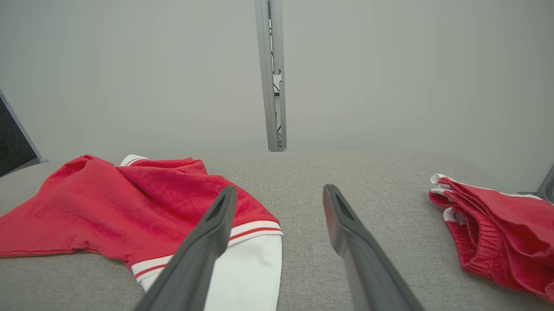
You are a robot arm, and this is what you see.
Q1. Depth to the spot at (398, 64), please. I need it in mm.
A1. about 611 mm

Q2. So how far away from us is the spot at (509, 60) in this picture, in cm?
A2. about 56.7 cm

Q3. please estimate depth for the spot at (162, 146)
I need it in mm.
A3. about 790 mm

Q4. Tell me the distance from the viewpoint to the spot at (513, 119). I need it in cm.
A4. about 63.8 cm

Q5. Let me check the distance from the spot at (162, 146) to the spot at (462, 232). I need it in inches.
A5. about 33.8 in

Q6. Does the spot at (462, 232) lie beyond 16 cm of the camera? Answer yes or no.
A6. yes

